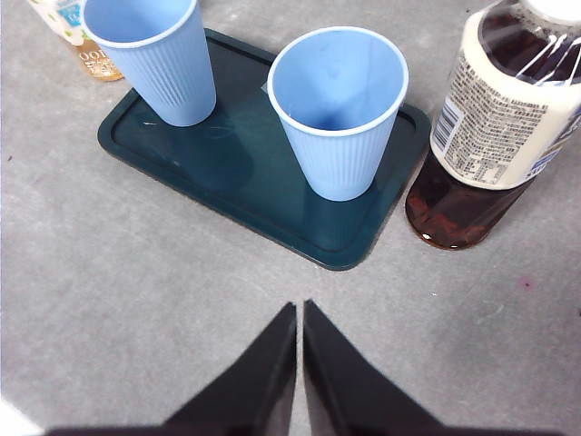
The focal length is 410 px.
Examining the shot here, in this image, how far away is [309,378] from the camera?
0.356 ft

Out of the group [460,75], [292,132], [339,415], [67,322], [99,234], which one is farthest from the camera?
[99,234]

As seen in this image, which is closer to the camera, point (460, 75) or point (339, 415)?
point (339, 415)

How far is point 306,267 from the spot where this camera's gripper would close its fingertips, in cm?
18.9

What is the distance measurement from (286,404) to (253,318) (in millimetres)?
204

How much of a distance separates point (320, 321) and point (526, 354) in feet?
0.766

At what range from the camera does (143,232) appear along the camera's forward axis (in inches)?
13.19

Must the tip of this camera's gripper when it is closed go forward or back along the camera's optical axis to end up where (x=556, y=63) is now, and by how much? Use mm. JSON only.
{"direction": "forward", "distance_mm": 32}

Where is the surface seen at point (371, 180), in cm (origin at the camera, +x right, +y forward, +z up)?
(5.7, 31.7, 2.8)

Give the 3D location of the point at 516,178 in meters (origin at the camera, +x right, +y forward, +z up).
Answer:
(0.111, 0.210, 0.020)

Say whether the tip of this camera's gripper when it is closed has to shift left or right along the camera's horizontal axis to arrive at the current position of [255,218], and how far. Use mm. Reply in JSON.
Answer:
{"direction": "left", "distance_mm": 35}

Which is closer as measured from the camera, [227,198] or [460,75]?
[460,75]

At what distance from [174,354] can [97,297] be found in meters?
0.078

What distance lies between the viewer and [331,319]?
0.295 metres

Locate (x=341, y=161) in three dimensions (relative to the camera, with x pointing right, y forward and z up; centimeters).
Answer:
(2.8, 25.9, 3.5)

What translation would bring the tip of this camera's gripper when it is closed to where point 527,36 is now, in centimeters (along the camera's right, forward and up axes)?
(8.7, 3.4, 9.9)

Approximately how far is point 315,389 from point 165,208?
0.274 m

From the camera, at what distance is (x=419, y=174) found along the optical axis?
0.271 meters

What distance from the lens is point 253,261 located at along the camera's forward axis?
318 mm

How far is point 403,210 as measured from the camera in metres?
0.325

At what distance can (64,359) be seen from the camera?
298 millimetres

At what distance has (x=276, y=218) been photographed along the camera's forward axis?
0.327 metres

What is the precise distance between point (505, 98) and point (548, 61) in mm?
19

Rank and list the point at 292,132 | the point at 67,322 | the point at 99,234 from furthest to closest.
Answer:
1. the point at 99,234
2. the point at 67,322
3. the point at 292,132

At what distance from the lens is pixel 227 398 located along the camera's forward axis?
74 millimetres

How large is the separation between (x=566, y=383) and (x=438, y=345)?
83mm
